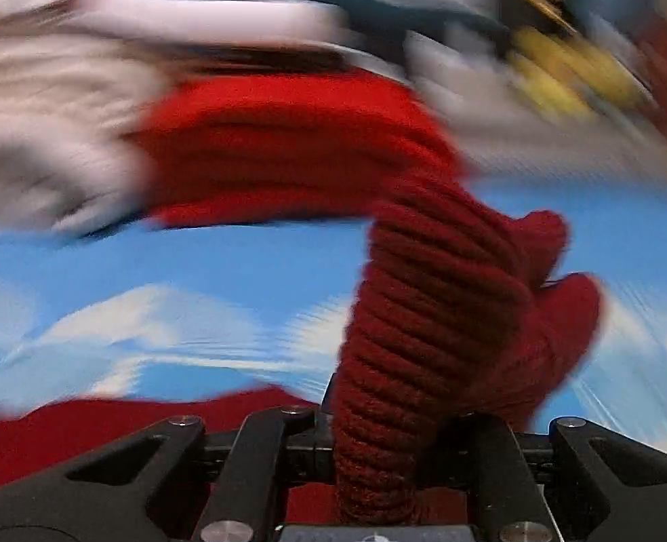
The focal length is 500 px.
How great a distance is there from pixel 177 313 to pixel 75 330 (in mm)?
133

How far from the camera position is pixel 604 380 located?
1.487 feet

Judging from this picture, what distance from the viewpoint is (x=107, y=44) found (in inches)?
32.90

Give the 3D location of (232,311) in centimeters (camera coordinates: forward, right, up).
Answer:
(61.1, -12.3, -4.8)

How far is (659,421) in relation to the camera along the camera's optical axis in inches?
15.14

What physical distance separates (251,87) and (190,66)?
0.514 ft

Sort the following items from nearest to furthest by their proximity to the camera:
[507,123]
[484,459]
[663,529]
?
[663,529] → [484,459] → [507,123]

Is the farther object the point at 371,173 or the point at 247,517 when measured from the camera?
the point at 371,173

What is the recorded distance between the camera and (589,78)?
4.391 ft

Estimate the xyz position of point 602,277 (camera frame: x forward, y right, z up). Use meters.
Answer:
(0.672, 0.394, -0.009)

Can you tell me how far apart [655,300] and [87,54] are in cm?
104.2

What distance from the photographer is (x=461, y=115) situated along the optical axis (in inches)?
49.52

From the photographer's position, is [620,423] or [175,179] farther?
[175,179]

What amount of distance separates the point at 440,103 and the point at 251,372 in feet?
3.34

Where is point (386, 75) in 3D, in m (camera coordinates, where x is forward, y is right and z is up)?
(0.968, 0.102, 0.393)

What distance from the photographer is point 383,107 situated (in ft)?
2.69

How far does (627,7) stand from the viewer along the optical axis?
62.16 inches

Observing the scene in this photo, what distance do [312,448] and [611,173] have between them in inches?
56.76

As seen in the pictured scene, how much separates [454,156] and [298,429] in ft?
2.69

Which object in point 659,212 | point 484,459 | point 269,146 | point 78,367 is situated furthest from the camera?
point 659,212

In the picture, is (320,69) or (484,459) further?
(320,69)

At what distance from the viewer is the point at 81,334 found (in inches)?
21.97

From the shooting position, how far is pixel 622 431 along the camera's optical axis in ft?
1.25
